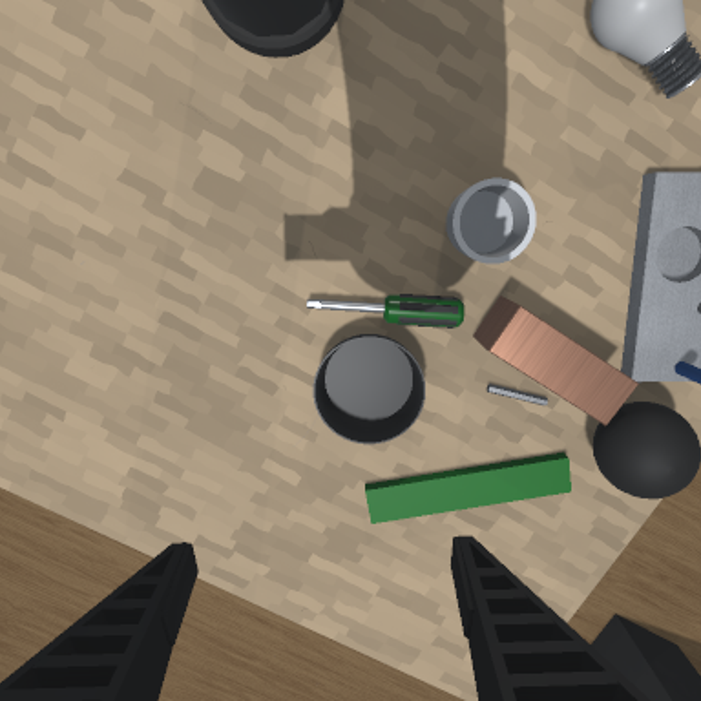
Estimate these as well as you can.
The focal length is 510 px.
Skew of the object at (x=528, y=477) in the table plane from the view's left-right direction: 10°
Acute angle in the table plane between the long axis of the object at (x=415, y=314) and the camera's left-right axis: 3°
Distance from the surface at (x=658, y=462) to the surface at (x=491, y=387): 5 in
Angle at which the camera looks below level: 76°
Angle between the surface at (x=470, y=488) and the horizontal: 0°
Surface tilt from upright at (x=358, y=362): 90°
